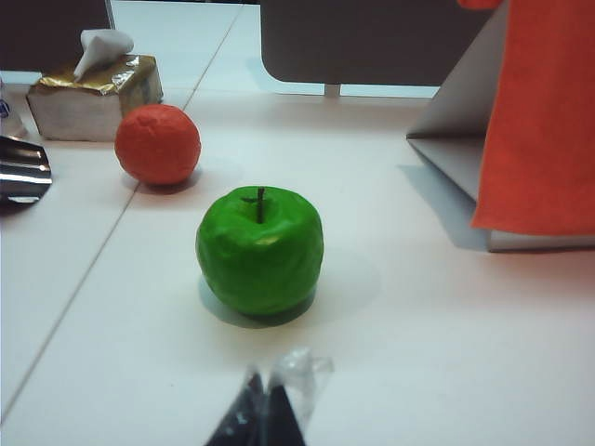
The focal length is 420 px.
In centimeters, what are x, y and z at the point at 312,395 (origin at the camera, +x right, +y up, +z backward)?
(0.4, -9.3, -23.0)

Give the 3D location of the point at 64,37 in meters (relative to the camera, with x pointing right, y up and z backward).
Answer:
(-0.319, 0.247, -0.560)

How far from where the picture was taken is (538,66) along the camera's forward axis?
276mm

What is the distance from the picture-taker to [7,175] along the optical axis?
36.4cm

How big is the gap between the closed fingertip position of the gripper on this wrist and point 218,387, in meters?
0.152

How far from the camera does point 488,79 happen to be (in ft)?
1.236

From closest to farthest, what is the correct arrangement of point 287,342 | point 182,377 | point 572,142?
point 182,377
point 287,342
point 572,142

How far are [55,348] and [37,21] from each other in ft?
1.616

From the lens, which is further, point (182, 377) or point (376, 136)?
point (376, 136)

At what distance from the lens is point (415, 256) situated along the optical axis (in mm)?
329

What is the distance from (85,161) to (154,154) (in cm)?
12.2

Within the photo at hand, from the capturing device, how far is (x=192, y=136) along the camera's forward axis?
0.377 meters

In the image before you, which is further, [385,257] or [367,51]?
[367,51]

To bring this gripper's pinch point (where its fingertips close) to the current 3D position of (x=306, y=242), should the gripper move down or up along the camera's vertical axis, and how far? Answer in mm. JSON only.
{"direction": "up", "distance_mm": 27}

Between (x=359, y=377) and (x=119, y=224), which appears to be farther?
(x=119, y=224)

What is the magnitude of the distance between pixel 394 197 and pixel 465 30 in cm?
31.2

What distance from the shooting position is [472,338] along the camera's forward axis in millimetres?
265

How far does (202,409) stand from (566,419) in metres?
0.192

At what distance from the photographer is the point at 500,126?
0.290m

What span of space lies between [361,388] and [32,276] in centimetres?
23.8

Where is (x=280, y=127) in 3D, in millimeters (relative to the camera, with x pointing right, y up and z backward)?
(-31, 120, -524)

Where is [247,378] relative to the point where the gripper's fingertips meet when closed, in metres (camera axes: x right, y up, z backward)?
(-0.023, -0.049, -0.142)

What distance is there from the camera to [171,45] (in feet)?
2.681

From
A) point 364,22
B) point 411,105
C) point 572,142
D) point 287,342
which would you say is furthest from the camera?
point 411,105

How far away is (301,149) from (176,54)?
1.406 ft

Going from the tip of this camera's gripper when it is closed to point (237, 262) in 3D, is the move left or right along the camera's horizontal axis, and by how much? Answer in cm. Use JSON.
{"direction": "left", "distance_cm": 2.9}

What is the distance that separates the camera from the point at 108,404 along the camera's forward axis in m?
0.222
